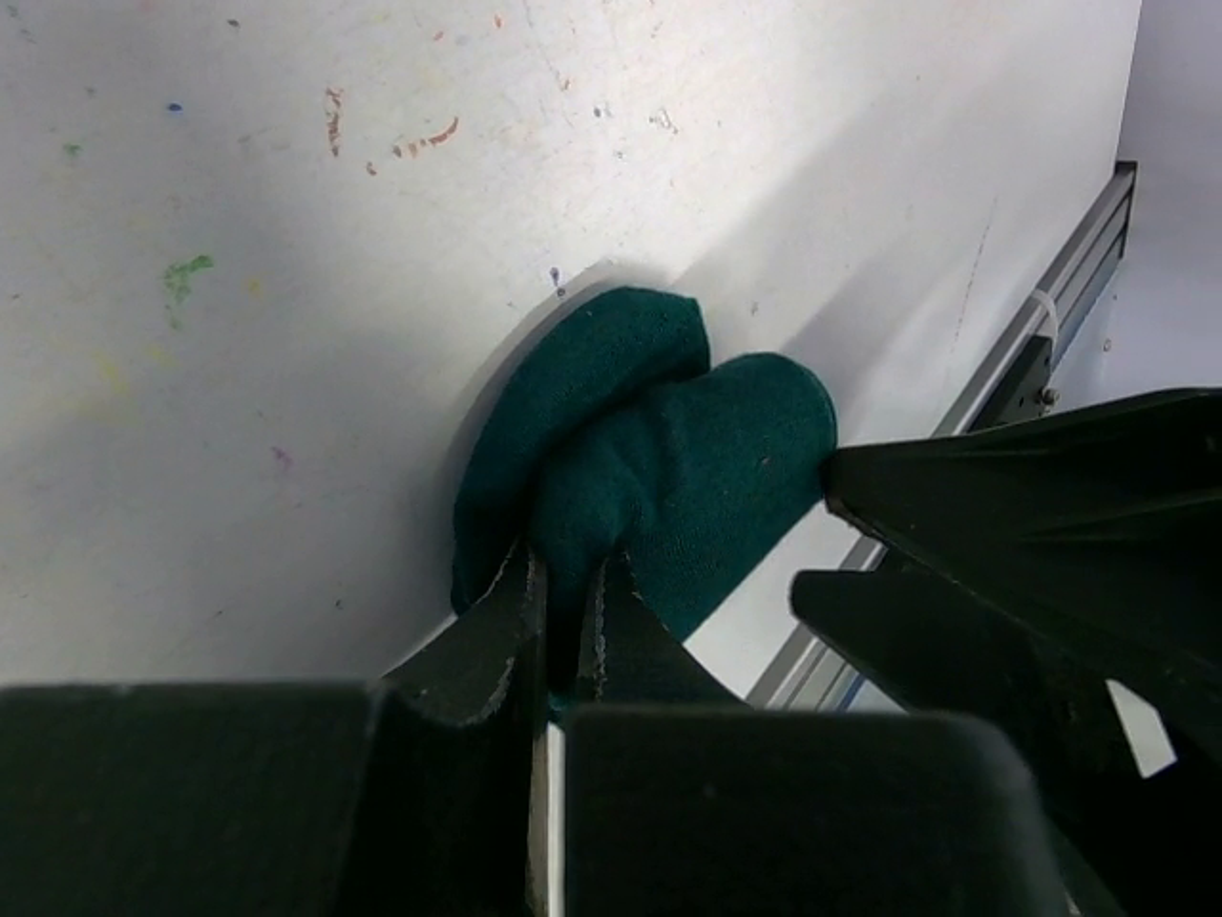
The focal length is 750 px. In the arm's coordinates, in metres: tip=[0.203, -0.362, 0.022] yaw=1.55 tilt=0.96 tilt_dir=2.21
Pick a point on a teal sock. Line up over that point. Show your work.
Teal sock: pixel (669, 457)
Going straight down, the gripper lands at: (523, 527)
Gap right in the image ~ 0.013 m
Gap up in the image ~ 0.019 m
Image right, in the arm's axes = (cos(yaw), sin(yaw)) = (cos(1.55), sin(1.55)) = (0.021, 1.000)
Image up, in the arm's axes = (-sin(yaw), cos(yaw)) = (-1.000, 0.021)
Move = gap right * image right + gap up * image up = 0.013 * (0.021, 1.000) + 0.019 * (-1.000, 0.021) = (-0.019, 0.013) m
New position = tip + move = (0.203, -0.362) + (-0.019, 0.013) = (0.184, -0.349) m
Distance to move = sqrt((-0.019)**2 + 0.013**2) = 0.023 m
Lined up before moving (within 0.02 m)? 0.023 >= 0.02, so no
